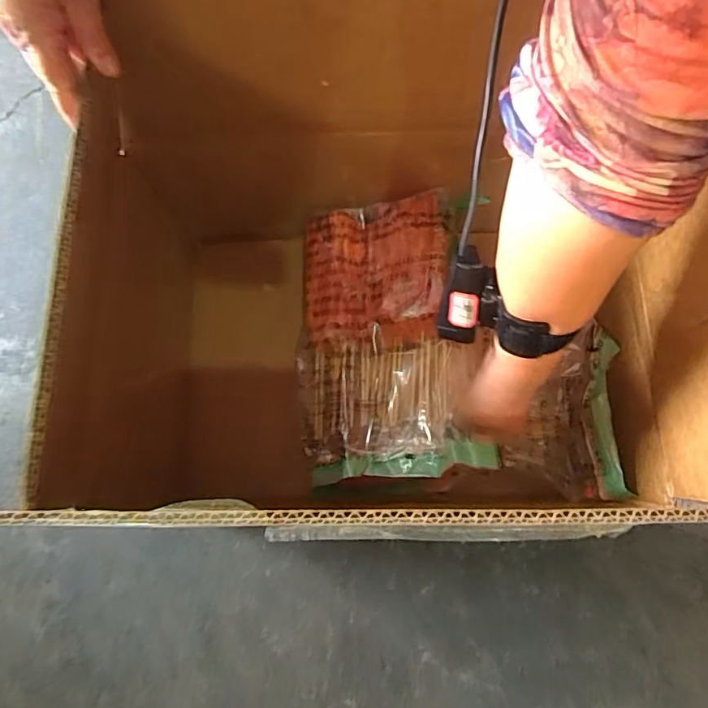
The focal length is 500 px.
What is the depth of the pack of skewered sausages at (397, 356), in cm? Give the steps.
Opposite edges: (362, 206), (406, 477)
Actual span ≈ 31.8 cm
Apparent span = √((406 − 362)² + (477 − 206)²) = 275 px
Distance = focal length × actual span / apparent span = 500 × 31.8 / 275 = 57.8 cm
